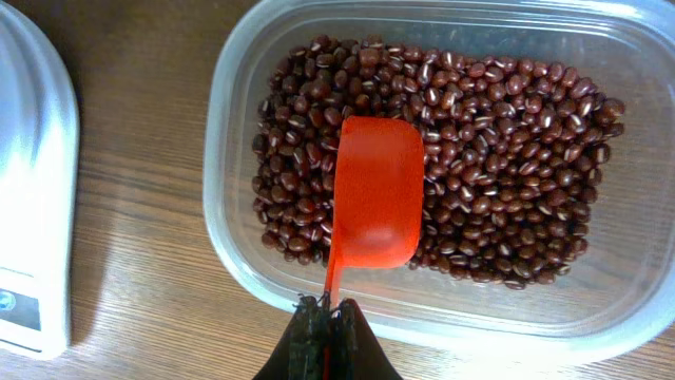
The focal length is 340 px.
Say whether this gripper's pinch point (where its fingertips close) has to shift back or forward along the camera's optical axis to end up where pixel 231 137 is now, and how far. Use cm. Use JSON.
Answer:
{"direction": "forward", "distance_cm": 3.2}

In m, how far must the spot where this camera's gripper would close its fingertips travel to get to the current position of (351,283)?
0.10

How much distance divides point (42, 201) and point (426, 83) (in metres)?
0.23

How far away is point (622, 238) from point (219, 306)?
224mm

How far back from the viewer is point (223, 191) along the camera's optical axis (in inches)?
4.96

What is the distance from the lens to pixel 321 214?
0.14 meters

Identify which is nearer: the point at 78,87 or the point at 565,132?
the point at 565,132

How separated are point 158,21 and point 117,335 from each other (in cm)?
20.4

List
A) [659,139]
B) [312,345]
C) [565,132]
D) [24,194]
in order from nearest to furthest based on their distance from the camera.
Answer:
[312,345] < [565,132] < [659,139] < [24,194]

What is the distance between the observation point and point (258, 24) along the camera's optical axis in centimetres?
11.8

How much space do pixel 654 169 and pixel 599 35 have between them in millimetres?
70

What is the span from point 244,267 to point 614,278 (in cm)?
18.0

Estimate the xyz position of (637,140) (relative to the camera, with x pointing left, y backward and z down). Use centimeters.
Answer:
(-14.7, -16.4, -2.3)

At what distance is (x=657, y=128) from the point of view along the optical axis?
0.16 meters

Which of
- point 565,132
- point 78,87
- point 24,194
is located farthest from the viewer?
point 78,87

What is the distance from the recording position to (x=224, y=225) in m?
0.13

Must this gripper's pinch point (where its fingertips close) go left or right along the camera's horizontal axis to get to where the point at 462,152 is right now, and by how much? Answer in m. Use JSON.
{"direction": "right", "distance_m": 0.051}

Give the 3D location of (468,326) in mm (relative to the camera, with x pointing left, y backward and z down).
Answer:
(-73, -184, 74)

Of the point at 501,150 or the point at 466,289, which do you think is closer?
the point at 501,150

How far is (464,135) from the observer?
135mm

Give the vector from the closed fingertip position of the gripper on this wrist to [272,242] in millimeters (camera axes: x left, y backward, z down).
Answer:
(25, -47, -13)

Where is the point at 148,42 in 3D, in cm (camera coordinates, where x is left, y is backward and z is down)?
(11.5, -20.9, -9.0)

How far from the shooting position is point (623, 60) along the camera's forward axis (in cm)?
16.0

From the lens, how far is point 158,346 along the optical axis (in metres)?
0.22

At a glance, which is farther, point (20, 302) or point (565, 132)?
point (20, 302)

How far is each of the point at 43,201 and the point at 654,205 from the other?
0.33m

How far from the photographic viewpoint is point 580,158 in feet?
0.43
